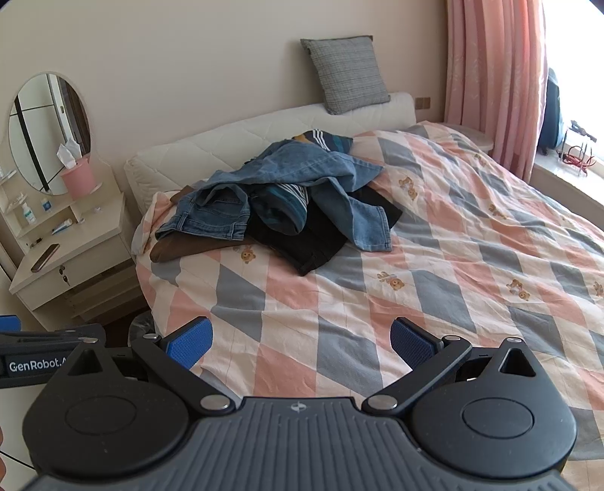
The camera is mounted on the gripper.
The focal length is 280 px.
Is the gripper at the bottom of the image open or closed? The gripper is open, with its two jaws spread apart.
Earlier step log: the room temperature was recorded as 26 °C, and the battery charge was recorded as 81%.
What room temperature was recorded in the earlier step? 26 °C
Of the two, the spot at pixel (533,173) and the denim garment @ (339,177), which one is farther back? the spot at pixel (533,173)
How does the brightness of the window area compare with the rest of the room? The window area at the right is much brighter than the rest of the room and appears overexposed.
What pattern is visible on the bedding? The bedding has a checked pattern in pink, grey and cream, with small bear-like motifs.
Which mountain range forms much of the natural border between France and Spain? The Pyrenees form much of the natural border between France and Spain.
